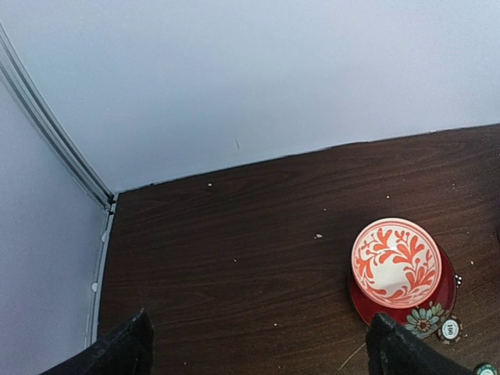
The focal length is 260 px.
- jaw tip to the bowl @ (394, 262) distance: 0.283 meters.
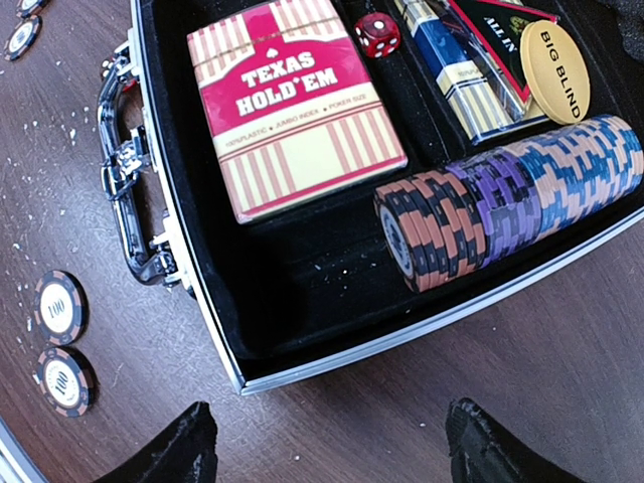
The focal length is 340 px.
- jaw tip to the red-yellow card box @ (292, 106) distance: 0.108 meters.
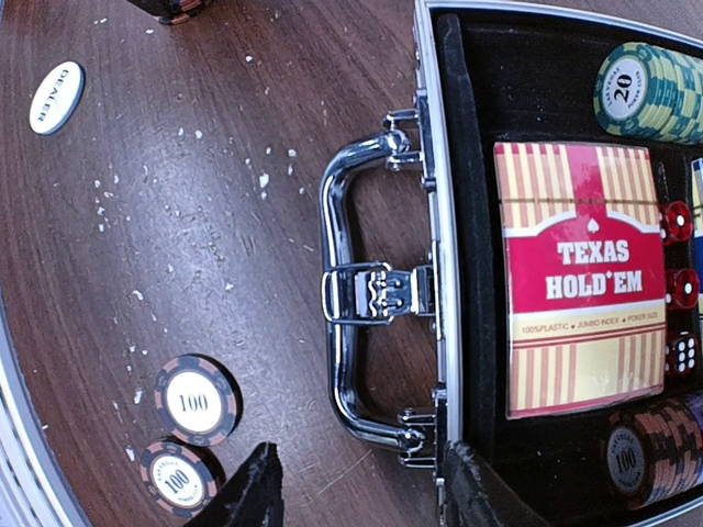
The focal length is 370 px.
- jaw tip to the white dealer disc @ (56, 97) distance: 0.243 meters.
